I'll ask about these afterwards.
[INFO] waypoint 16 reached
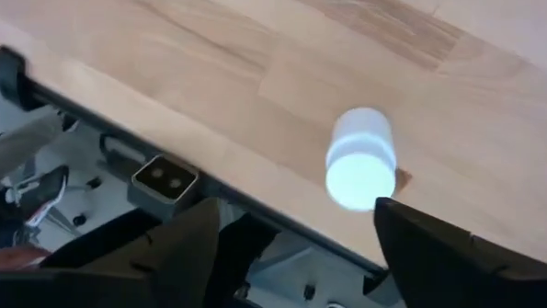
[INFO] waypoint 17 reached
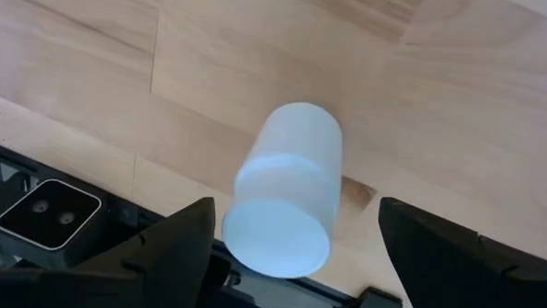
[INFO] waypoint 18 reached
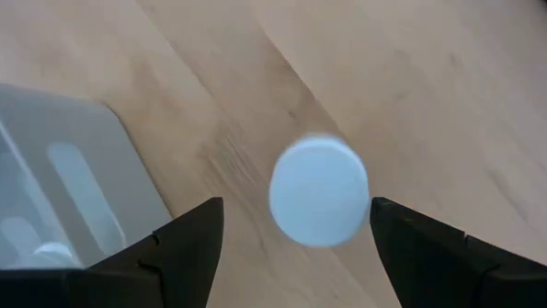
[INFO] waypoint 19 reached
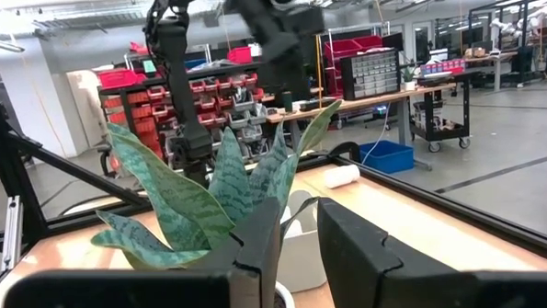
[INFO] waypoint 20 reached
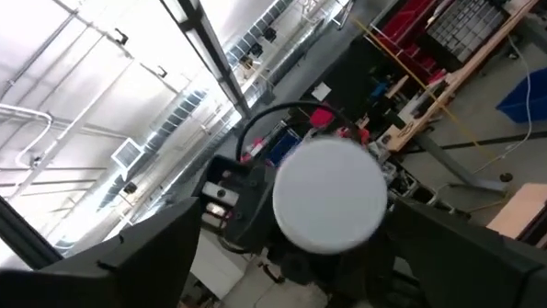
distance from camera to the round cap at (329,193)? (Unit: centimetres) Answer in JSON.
{"answer_cm": 9.5}
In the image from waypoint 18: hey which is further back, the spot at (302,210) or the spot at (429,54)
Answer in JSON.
{"answer": "spot at (429,54)"}
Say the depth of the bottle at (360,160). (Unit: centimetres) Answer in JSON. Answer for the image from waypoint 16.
{"answer_cm": 15.1}
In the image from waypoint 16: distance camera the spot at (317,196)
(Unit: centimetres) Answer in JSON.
{"answer_cm": 25.4}
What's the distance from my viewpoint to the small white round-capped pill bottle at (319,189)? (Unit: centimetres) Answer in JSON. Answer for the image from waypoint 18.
{"answer_cm": 11.4}
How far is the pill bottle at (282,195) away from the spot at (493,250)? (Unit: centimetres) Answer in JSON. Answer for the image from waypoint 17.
{"answer_cm": 5.2}
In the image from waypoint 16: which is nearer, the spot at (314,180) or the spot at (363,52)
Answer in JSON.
{"answer": "spot at (363,52)"}
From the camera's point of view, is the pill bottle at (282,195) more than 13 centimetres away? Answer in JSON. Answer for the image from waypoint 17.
{"answer": false}
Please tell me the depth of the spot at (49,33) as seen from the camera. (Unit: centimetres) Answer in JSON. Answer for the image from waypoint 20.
{"answer_cm": 221.4}
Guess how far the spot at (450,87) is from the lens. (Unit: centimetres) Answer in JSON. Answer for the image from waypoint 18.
{"answer_cm": 15.7}
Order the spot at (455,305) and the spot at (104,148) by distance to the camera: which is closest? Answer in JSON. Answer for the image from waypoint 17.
{"answer": "spot at (455,305)"}
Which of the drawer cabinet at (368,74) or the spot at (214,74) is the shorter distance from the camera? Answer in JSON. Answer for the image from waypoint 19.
{"answer": "spot at (214,74)"}
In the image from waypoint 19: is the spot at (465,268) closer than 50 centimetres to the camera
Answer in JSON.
{"answer": true}
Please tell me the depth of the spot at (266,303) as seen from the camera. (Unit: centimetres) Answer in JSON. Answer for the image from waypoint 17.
{"answer_cm": 23.8}
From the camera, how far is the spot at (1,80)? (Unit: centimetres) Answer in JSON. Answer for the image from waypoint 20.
{"answer_cm": 218.4}
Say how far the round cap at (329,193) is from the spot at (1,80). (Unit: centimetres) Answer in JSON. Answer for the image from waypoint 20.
{"answer_cm": 300.4}
